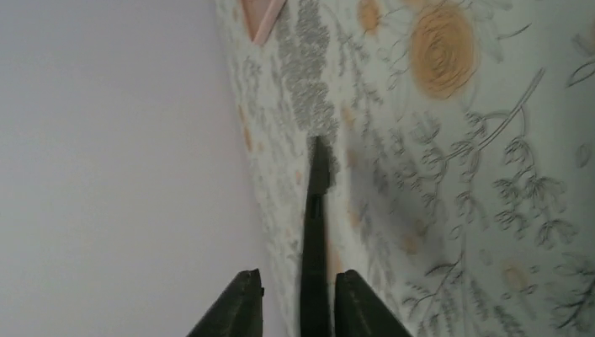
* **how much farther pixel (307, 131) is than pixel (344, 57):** 9 cm
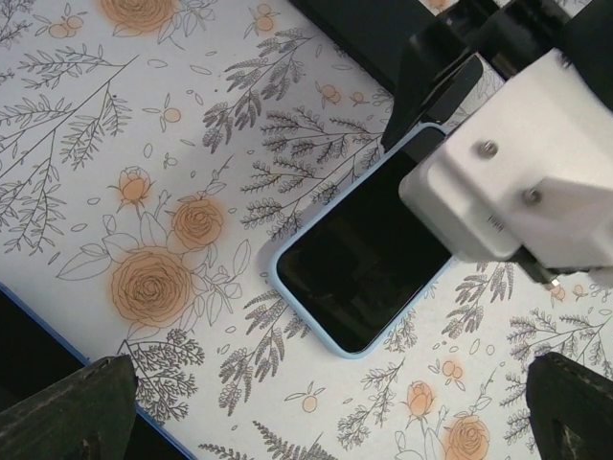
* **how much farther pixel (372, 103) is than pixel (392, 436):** 5 cm
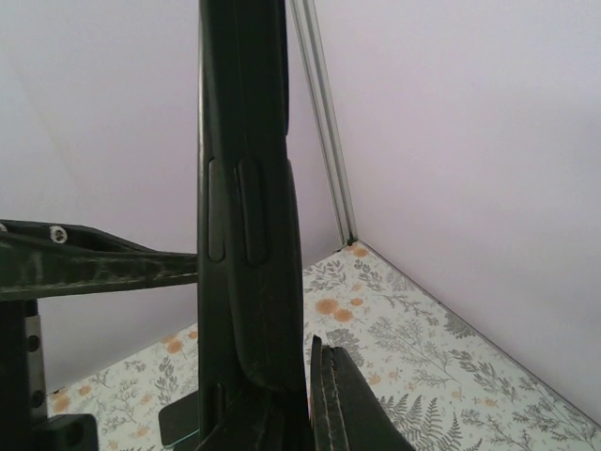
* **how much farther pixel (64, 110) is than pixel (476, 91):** 15 cm
